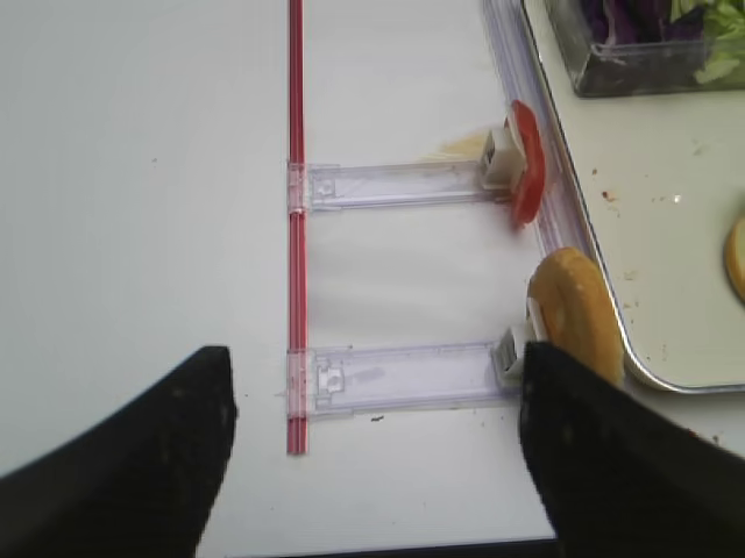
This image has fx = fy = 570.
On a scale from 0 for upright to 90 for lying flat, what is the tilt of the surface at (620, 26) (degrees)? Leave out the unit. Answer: 81
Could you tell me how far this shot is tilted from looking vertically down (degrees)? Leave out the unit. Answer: 27
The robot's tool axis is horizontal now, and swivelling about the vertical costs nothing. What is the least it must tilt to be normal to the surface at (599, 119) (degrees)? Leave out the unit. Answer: 90
